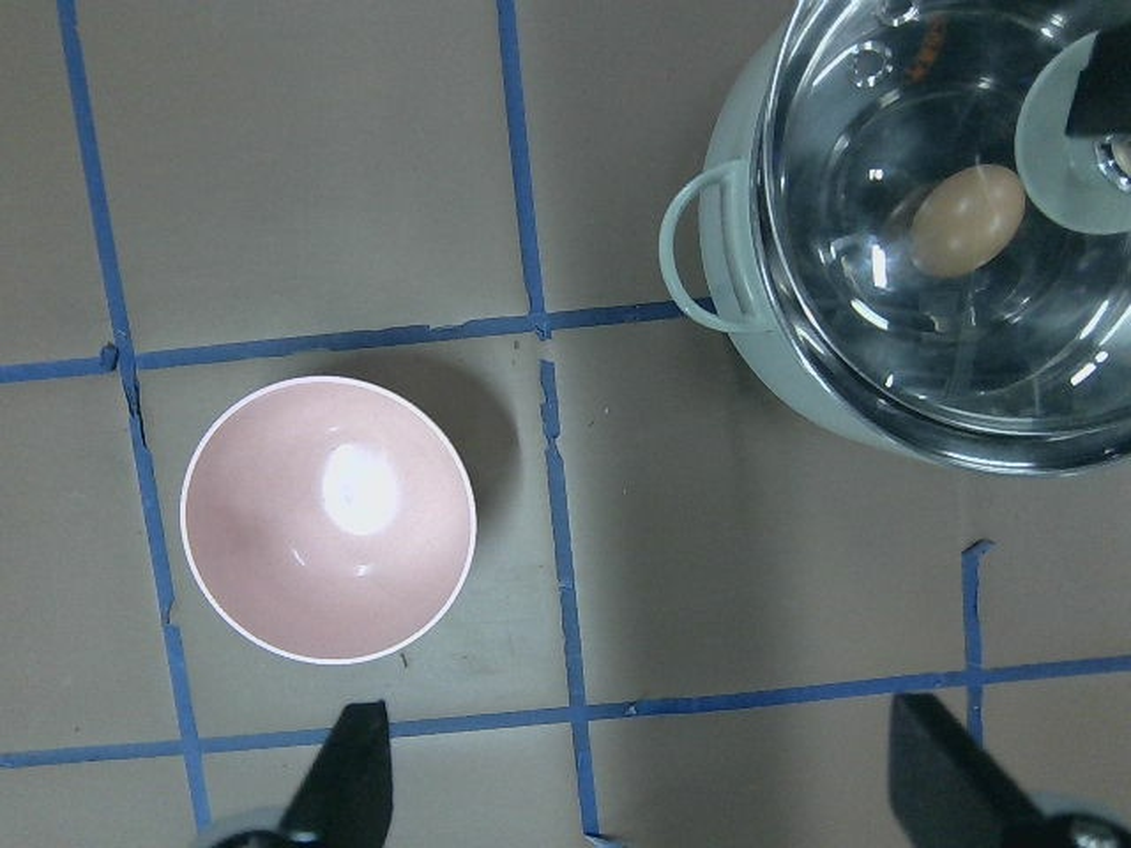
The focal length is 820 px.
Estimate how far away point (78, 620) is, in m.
0.49
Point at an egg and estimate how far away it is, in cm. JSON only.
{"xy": [967, 219], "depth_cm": 38.4}
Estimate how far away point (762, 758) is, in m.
0.50
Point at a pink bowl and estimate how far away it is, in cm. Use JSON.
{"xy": [327, 502], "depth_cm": 46.9}
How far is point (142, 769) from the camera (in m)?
0.50
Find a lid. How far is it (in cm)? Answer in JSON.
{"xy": [951, 301], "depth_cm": 41.4}
